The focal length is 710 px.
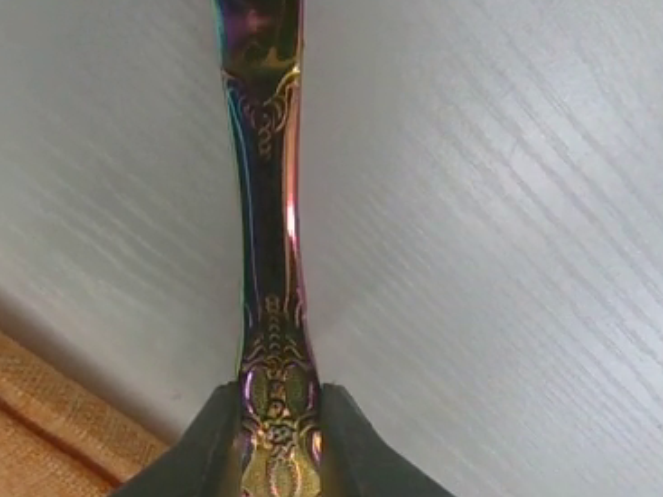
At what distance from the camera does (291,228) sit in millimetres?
135

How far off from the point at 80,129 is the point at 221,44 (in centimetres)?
3.8

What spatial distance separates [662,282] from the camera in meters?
0.155

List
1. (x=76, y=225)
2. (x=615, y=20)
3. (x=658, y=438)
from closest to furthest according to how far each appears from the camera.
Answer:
(x=615, y=20), (x=76, y=225), (x=658, y=438)

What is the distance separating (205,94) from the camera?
0.455ft

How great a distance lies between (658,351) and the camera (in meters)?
0.163

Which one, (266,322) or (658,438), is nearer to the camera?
(266,322)

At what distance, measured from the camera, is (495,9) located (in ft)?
0.431

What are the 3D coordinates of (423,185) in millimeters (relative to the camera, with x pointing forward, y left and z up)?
(146, -18, 13)

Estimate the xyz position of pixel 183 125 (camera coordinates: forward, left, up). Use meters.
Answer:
(0.141, 0.030, 0.024)

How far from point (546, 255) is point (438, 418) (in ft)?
0.161

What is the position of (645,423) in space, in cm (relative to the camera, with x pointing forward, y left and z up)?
(17.3, -7.7, -4.3)

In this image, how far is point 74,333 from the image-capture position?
0.165 m

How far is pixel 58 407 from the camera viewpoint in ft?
0.515

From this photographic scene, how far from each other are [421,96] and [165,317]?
0.075m

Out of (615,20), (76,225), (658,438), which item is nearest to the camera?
(615,20)

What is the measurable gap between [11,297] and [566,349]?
5.09 inches

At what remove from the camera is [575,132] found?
0.141 m

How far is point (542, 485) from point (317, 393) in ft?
0.259

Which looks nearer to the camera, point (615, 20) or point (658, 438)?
point (615, 20)

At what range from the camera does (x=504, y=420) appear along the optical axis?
0.173m

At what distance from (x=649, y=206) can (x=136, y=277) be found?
0.360ft
